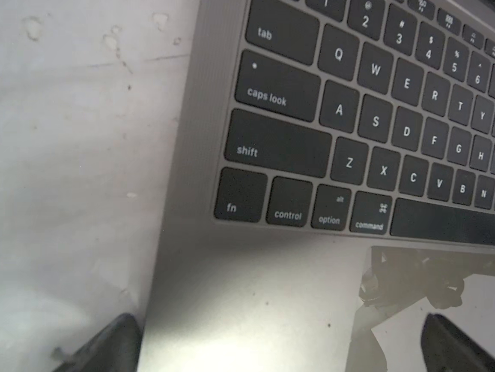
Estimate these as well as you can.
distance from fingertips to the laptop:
11.6 cm.
